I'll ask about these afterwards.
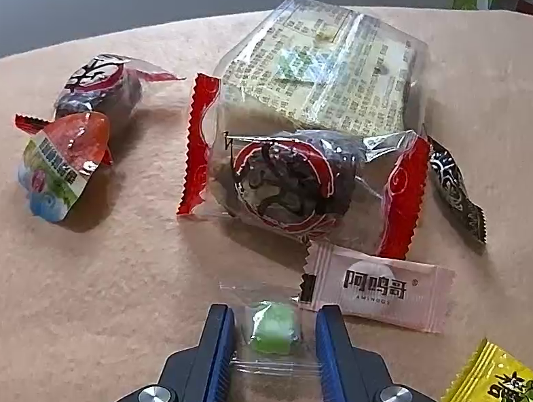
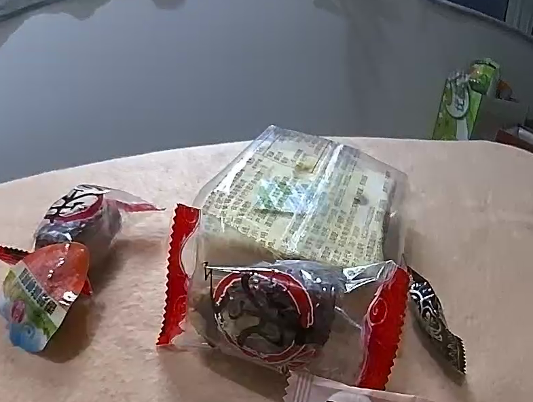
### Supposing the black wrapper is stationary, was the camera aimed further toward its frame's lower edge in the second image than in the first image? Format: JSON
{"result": "no"}

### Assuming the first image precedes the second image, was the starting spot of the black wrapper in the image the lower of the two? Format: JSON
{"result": "no"}

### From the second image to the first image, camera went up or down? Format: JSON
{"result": "down"}

